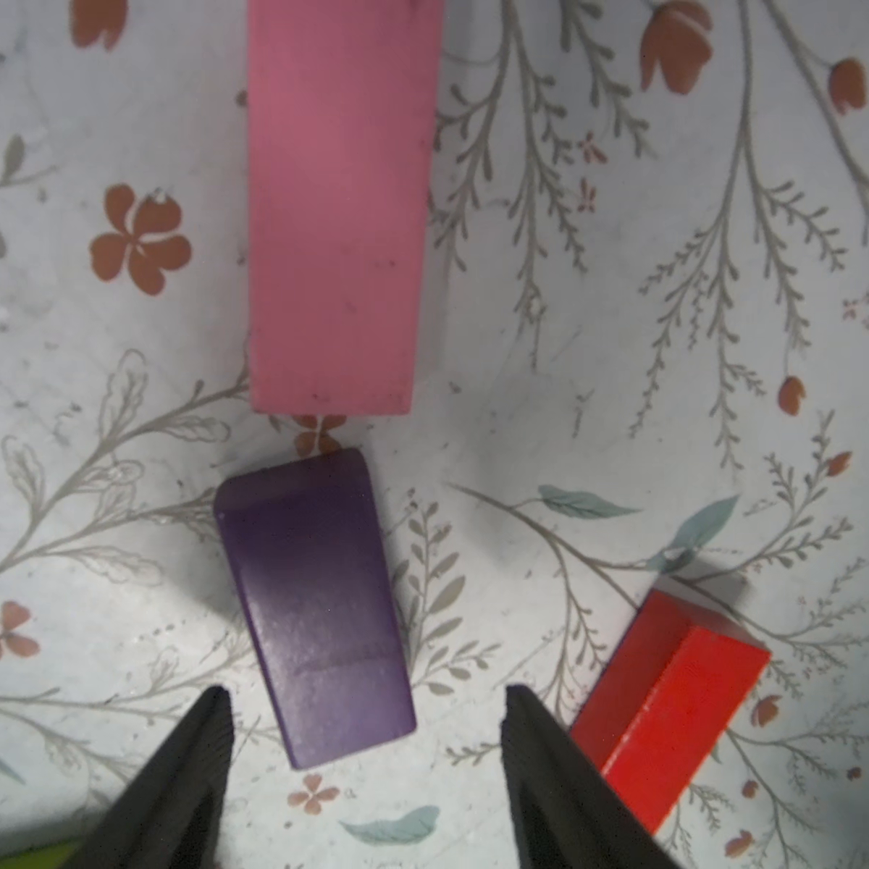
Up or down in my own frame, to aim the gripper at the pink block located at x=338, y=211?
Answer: It's up in the gripper's frame.
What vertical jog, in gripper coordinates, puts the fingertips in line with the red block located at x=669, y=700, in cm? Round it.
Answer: Go 2 centimetres down.
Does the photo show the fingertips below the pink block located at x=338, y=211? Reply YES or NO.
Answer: YES.
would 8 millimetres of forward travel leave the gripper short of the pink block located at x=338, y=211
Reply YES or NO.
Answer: YES
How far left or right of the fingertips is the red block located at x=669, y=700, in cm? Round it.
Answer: That's 8 centimetres right.
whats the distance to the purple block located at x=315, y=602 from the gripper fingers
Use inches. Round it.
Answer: 1 inch in a straight line.
